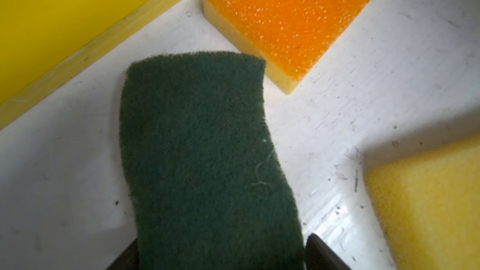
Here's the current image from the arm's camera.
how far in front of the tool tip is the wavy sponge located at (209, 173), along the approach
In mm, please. 9 mm.
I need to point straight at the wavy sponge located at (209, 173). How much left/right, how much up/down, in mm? Left: 8 mm; up: 32 mm.
